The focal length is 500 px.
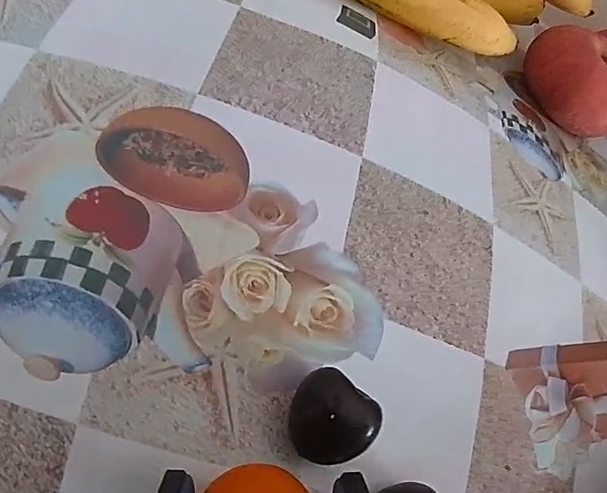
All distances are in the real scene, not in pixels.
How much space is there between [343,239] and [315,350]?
0.140ft

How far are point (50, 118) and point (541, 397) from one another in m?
0.217

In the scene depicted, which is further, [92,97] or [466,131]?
[466,131]

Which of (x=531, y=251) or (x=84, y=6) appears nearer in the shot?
(x=84, y=6)

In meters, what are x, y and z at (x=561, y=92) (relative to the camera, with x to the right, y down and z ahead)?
(0.153, -0.098, 0.261)

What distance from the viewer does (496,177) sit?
227 millimetres

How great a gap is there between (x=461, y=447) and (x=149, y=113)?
16.3 cm

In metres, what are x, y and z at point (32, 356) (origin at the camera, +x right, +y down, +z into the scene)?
(-0.075, 0.028, 0.122)

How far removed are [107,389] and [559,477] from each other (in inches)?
7.18

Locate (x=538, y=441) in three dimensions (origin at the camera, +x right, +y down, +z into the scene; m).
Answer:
(0.099, 0.075, 0.179)

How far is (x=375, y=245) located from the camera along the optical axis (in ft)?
0.597

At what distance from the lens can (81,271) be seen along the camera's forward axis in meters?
0.137

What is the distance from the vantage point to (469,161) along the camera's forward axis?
0.222 meters

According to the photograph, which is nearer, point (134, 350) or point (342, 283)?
point (134, 350)

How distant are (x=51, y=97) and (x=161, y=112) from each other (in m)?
0.040

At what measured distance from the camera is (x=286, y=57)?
0.669ft

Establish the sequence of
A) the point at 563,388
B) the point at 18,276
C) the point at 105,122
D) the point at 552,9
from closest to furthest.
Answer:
the point at 18,276
the point at 105,122
the point at 563,388
the point at 552,9

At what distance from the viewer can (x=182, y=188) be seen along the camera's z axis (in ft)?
0.529

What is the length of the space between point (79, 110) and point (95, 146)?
0.017 m

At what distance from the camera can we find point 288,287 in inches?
6.33

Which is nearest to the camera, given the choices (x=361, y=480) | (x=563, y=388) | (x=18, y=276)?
(x=361, y=480)

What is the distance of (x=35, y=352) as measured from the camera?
12.3cm

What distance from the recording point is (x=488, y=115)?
248mm
